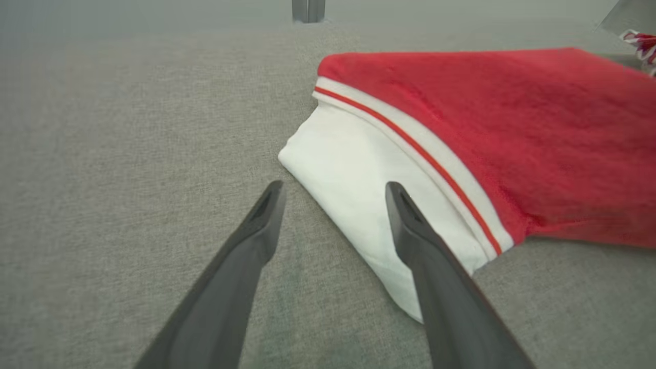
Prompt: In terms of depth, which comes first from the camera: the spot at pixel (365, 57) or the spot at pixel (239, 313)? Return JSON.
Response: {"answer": "spot at pixel (239, 313)"}

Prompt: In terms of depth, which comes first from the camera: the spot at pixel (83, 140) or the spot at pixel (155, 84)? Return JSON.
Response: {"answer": "spot at pixel (83, 140)"}

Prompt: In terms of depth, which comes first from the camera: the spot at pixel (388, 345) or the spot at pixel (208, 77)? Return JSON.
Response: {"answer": "spot at pixel (388, 345)"}

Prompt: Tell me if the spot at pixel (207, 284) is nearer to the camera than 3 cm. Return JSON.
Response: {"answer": false}

